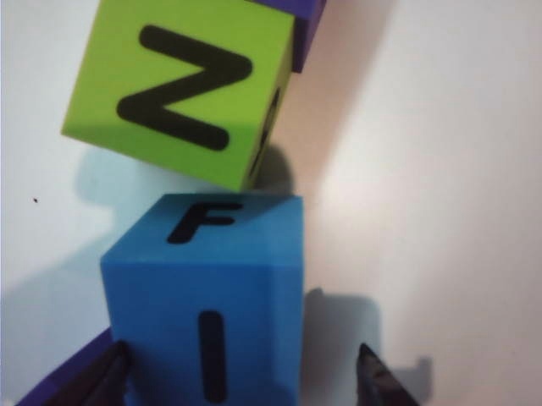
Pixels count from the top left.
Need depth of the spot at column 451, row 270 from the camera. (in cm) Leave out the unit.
15.5
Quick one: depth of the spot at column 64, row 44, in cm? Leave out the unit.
15.0
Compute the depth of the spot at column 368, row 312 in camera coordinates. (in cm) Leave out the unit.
15.7
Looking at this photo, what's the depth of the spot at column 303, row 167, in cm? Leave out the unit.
15.3
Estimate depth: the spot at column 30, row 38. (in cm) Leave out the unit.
15.0
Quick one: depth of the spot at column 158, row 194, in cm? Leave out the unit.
15.3
